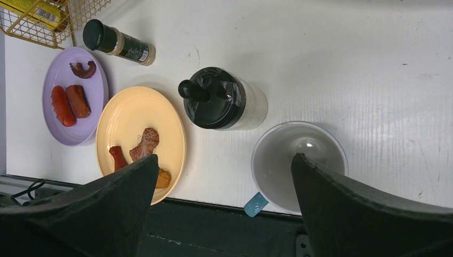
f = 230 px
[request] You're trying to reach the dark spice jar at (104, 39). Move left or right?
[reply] Going by the photo, left.
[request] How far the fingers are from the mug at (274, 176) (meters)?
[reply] About 0.093 m from the mug at (274, 176).
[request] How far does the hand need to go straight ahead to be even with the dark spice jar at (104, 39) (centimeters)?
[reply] 21.1 cm or so.
